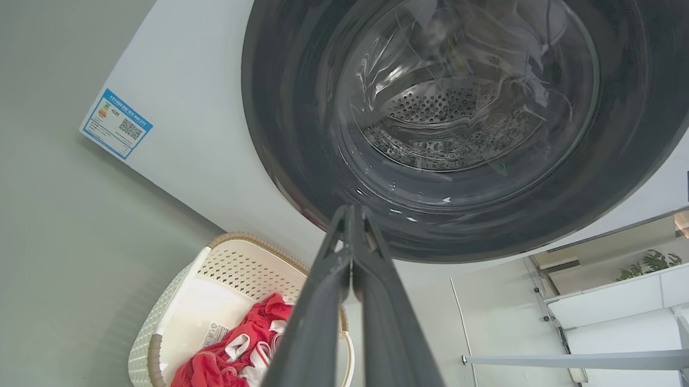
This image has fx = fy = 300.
viewer distance to point 152,150: 17.0 inches
point 45,67 observed depth: 17.2 inches
estimated depth of point 507,8: 11.3 inches
3D dist point 591,74 to point 230,50: 15.0 inches
